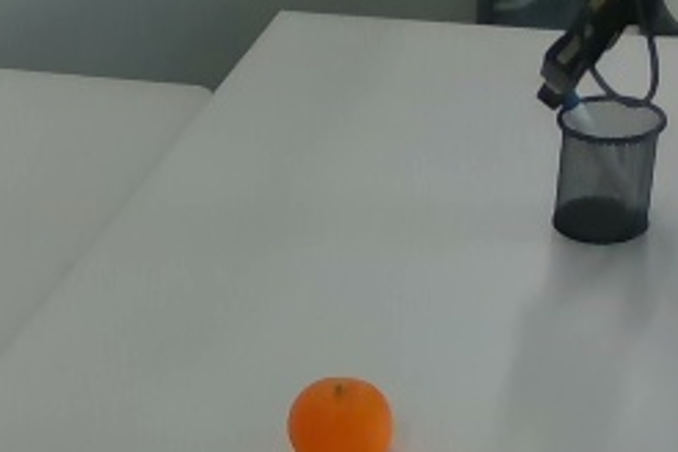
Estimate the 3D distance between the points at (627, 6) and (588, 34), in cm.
4.3
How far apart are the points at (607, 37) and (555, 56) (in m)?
0.05
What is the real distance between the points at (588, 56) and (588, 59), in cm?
0.5
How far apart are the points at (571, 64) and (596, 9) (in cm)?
4.5
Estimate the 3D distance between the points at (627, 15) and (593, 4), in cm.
2.7
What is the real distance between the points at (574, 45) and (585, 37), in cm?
1.1
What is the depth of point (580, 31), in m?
1.33
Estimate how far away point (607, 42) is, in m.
1.35
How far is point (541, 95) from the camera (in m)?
1.43
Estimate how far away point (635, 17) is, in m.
1.30
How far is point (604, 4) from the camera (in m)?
1.30
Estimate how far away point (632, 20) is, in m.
1.31
